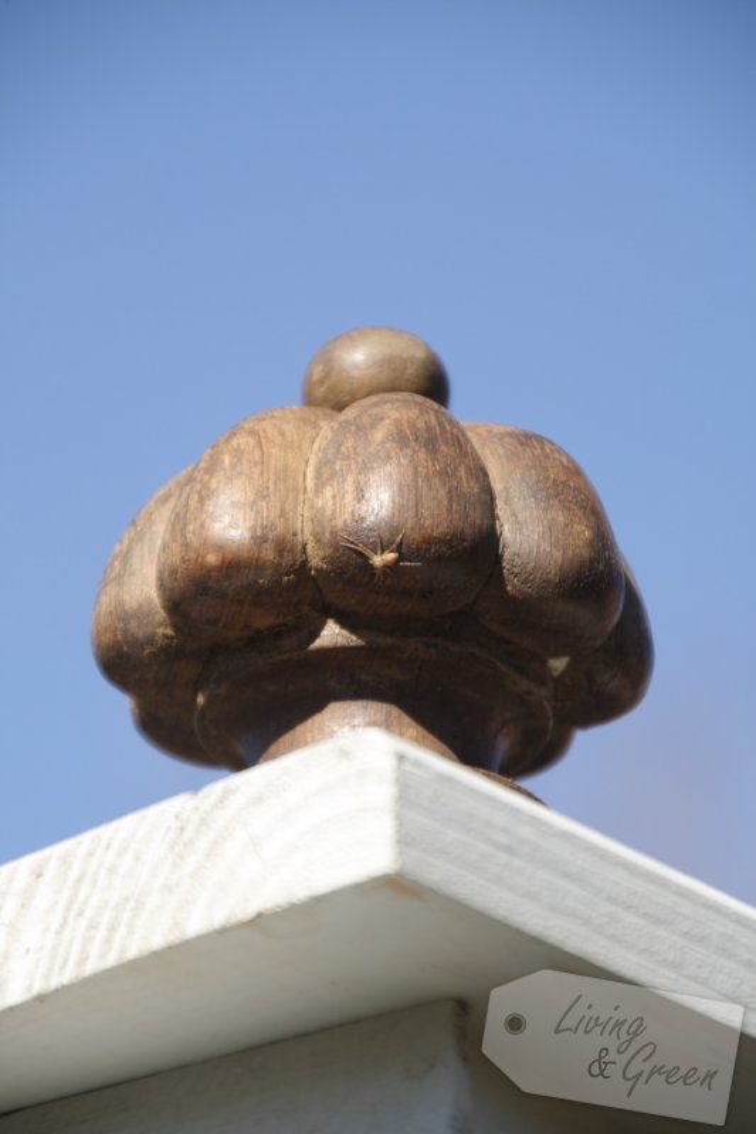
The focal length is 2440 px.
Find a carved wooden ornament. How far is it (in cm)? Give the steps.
Position in the image: (375, 579)
Edge pixels: (102, 583), (634, 583)
Size in the image = 634 - 102 = 532 px
Physical size ≈ 10.5 cm
Distance = focal length × physical size / size in the image = 2440 × 10.5 / 532 = 48.2 cm
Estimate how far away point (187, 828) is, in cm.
39.3
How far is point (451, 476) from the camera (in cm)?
47.2
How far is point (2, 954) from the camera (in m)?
0.42
